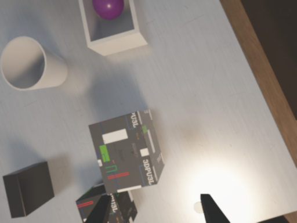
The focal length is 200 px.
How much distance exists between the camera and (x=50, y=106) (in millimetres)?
431

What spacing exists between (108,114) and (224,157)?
23.5cm

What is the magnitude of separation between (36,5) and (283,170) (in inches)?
22.55

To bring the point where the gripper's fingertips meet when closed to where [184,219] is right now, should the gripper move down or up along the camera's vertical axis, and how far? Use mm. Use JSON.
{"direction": "down", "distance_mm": 143}

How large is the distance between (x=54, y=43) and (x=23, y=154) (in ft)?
0.829

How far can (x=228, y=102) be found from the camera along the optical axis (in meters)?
0.361

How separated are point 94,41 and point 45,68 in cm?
9.3

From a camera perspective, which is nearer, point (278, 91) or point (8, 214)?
point (8, 214)

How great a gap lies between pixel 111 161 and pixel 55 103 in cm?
20.8

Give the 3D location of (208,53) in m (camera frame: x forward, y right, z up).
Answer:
(0.364, 0.109, 0.104)

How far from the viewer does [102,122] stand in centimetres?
30.7

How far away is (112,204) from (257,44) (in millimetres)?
907

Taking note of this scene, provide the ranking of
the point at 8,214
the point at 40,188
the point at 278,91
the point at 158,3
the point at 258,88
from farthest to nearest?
1. the point at 278,91
2. the point at 8,214
3. the point at 40,188
4. the point at 158,3
5. the point at 258,88

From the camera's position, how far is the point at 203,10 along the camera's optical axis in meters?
0.364

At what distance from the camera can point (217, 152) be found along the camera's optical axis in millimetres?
368

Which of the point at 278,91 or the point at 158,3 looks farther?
the point at 278,91

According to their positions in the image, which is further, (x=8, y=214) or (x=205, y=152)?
(x=8, y=214)

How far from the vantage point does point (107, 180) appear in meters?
0.309

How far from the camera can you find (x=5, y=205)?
46.3 cm

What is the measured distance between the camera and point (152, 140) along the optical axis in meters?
0.345

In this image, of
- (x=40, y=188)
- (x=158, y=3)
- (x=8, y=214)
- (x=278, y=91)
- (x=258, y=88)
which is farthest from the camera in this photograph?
(x=278, y=91)

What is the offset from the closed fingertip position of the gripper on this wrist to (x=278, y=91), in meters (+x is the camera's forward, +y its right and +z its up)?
(0.748, 0.566, 0.150)

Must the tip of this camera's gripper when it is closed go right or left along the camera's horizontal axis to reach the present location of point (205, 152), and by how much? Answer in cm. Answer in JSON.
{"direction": "right", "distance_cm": 10.0}

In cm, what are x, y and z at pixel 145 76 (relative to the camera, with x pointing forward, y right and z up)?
(38.8, -0.5, 6.7)

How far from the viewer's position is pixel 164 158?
1.271 ft

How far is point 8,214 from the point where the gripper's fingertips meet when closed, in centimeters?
48.4

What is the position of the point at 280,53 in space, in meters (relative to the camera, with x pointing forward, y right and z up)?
(0.780, 0.504, 0.224)
